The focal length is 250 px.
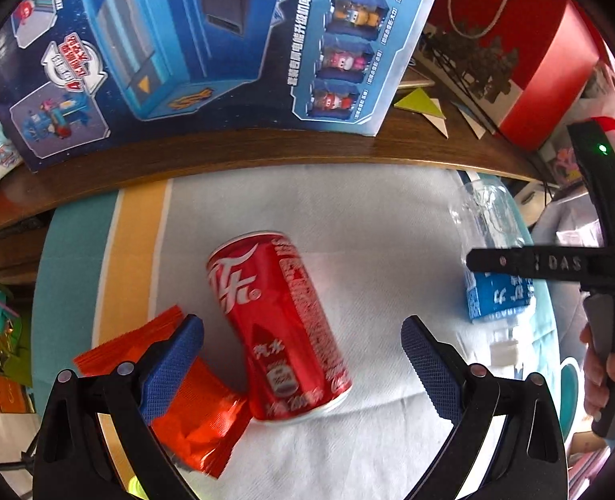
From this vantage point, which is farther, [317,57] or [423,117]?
[423,117]

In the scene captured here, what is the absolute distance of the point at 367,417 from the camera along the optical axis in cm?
13.9

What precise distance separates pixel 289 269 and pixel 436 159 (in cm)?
21.6

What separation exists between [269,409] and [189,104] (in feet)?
0.705

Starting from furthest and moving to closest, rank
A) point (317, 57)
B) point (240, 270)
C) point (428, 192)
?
point (428, 192)
point (317, 57)
point (240, 270)

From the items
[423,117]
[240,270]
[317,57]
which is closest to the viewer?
[240,270]

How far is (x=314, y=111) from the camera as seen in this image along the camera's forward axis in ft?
0.617

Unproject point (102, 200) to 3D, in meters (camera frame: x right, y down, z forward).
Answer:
(-0.194, -0.047, 0.171)

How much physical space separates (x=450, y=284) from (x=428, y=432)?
0.127 metres

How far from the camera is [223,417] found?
10.7 centimetres

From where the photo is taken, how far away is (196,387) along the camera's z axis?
10.7 cm

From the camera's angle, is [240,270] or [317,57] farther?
[317,57]

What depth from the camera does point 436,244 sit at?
20.4cm

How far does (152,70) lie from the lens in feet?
0.385

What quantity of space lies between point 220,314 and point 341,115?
0.189 meters

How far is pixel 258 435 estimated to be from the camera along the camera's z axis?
0.125 meters

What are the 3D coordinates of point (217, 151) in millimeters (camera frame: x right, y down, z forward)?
(-76, -84, 188)

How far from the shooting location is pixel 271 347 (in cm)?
10.1

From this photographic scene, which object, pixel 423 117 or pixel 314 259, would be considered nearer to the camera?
pixel 314 259

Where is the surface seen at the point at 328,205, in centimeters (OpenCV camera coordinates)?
(1.7, -3.6, 20.2)

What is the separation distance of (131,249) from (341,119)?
0.211 metres

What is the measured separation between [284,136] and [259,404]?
203 mm

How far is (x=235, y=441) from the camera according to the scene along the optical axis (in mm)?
106
